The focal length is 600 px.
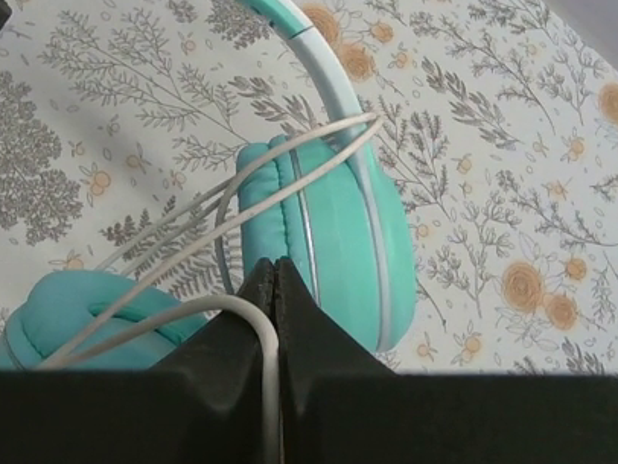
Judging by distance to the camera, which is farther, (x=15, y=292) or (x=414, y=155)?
(x=414, y=155)

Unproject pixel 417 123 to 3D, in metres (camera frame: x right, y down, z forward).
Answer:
(0.087, -0.087, 0.478)

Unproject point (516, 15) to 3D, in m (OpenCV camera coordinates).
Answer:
(0.184, -0.192, 0.526)

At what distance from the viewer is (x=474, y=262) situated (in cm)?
47.7

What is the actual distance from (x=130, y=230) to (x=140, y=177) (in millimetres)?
37

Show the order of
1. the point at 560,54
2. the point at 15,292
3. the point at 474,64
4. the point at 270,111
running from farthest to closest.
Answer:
the point at 560,54, the point at 474,64, the point at 270,111, the point at 15,292

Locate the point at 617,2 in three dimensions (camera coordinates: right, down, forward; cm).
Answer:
(27.5, -20.5, 53.1)

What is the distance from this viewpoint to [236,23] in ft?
1.44

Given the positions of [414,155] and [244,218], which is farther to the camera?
[414,155]

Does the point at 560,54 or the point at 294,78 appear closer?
the point at 294,78

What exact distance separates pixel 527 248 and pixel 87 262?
339mm

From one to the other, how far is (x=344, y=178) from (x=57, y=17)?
308 millimetres

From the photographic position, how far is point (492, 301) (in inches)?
18.80

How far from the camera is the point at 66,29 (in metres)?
0.40

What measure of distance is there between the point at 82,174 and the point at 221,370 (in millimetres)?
345

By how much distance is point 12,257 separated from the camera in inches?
14.54

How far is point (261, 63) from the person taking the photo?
441 mm

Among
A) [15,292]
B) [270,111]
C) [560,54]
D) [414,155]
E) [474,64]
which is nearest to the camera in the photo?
[15,292]

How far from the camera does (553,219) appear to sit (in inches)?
19.97

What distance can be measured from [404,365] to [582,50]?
333 millimetres

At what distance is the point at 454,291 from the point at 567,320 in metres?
0.10

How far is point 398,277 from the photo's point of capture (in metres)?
0.19

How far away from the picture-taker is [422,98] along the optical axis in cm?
48.3
